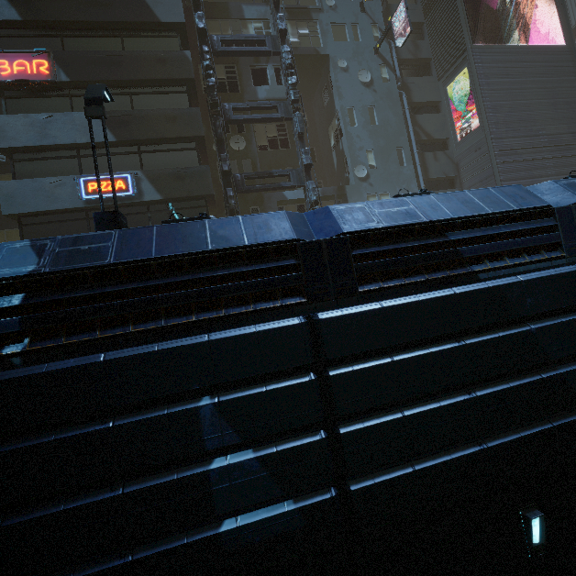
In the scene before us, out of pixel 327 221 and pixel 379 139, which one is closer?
pixel 327 221

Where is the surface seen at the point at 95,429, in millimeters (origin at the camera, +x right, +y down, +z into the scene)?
(-2736, 2021, 4166)

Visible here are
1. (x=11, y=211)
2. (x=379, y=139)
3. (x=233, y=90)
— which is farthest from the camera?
(x=379, y=139)

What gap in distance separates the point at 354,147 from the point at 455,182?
30.7ft

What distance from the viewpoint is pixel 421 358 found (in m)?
5.19

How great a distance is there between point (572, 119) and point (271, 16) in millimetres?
22266

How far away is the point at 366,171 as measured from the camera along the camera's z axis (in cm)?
1930

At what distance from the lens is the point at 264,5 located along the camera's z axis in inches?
755

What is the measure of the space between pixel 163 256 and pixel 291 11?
22.9m

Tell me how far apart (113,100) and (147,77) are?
25.2ft

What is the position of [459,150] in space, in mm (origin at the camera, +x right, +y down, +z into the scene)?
(12835, -10267, 22087)

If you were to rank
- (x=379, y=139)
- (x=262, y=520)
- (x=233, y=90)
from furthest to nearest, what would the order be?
1. (x=379, y=139)
2. (x=233, y=90)
3. (x=262, y=520)

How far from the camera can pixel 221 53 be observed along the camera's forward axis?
54.2ft

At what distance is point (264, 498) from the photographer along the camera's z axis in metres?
4.49

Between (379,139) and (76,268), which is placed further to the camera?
(379,139)

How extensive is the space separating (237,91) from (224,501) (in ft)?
69.0

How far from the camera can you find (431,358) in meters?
5.22

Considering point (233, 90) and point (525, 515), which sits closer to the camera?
point (525, 515)

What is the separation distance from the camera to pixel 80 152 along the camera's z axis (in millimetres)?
13828

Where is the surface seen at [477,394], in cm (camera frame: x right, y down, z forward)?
(345, 195, 533)

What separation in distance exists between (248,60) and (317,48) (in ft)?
15.9

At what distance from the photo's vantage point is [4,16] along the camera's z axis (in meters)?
13.4

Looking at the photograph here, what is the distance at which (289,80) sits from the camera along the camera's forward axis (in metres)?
17.7
